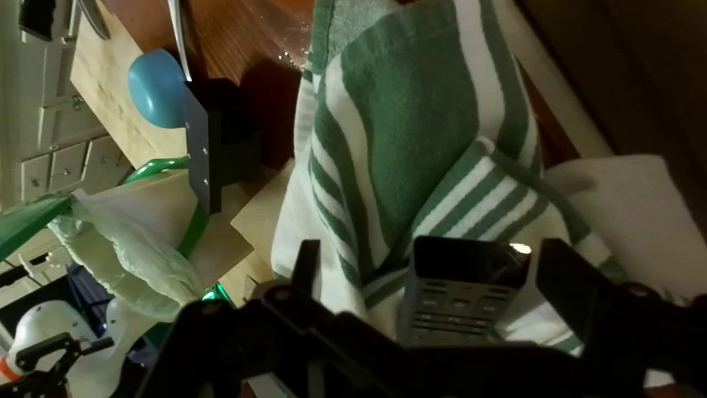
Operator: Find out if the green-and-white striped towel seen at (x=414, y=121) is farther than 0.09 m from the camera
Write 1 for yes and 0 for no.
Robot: 1
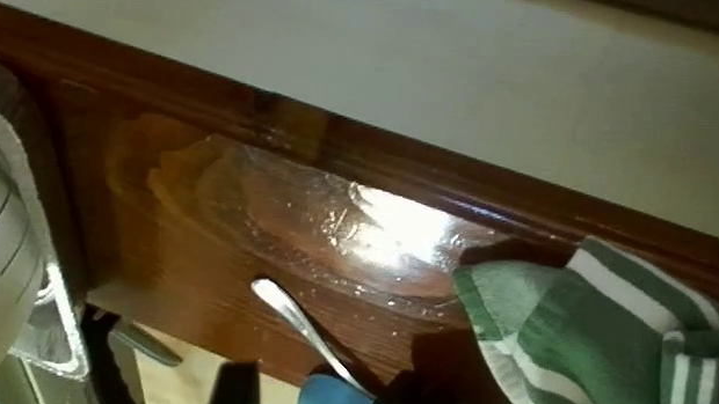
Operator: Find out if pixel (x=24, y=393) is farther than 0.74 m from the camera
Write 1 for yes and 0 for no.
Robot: 1
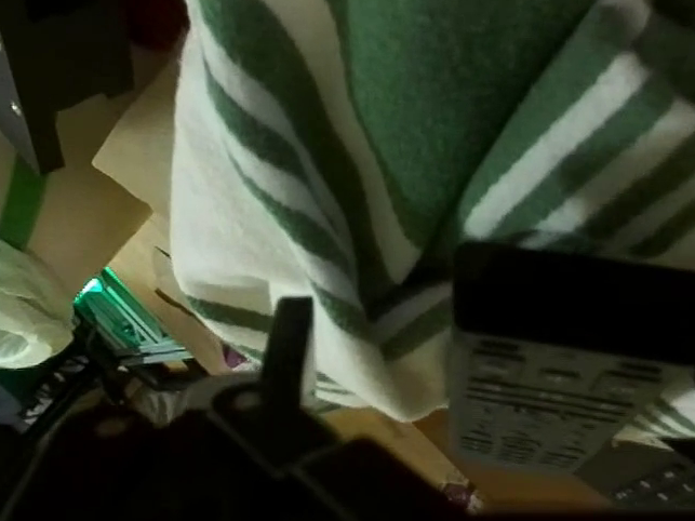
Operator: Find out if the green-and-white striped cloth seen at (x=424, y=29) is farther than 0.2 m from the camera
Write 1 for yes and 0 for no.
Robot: 0
